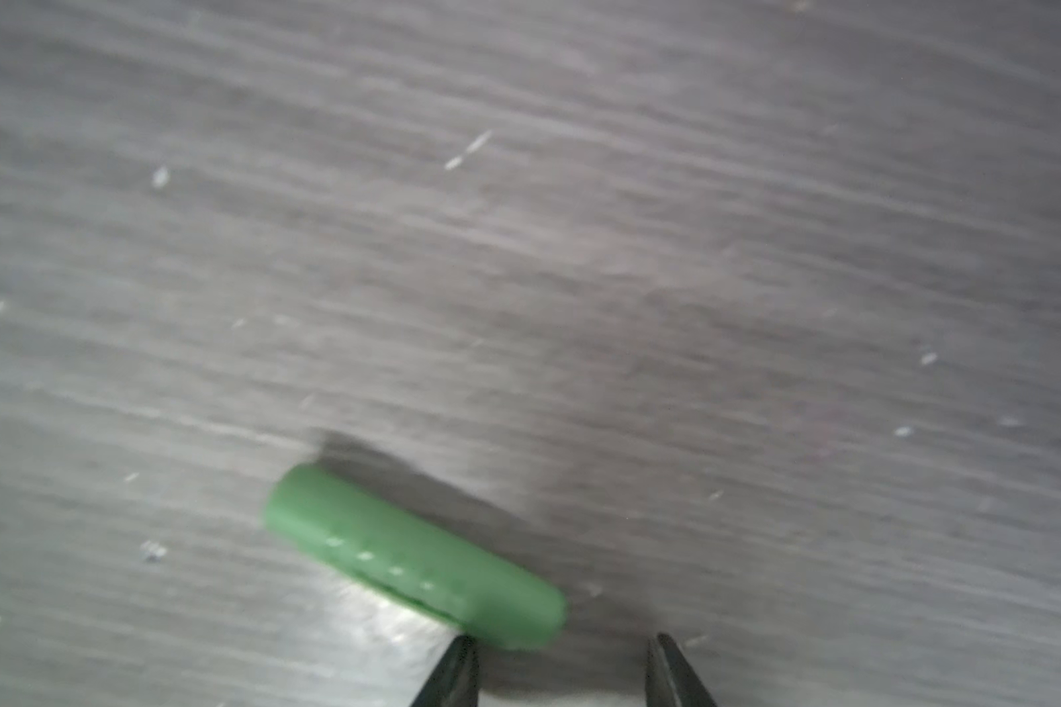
[request] distance camera the dark green pen cap
(Unit: millimetres) Tell me briefly.
[reply] Estimated at 85 mm.
[request] The dark green pen cap, length end to end, in millimetres? Tell me briefly.
[reply] 60 mm, roughly.
